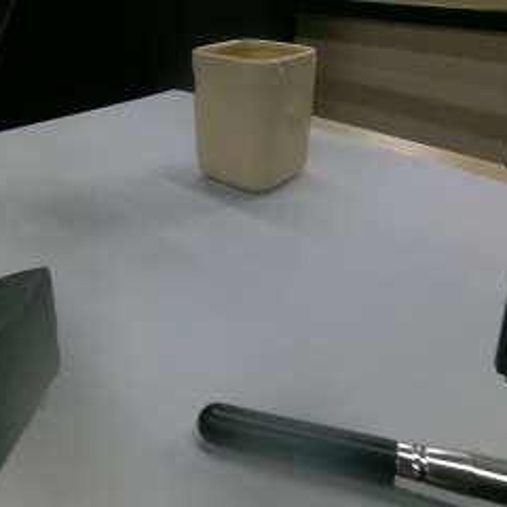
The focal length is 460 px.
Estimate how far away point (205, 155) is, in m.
0.400
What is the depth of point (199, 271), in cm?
29.9
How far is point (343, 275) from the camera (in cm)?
29.3
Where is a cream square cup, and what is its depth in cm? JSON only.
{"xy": [254, 74], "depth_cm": 33.3}
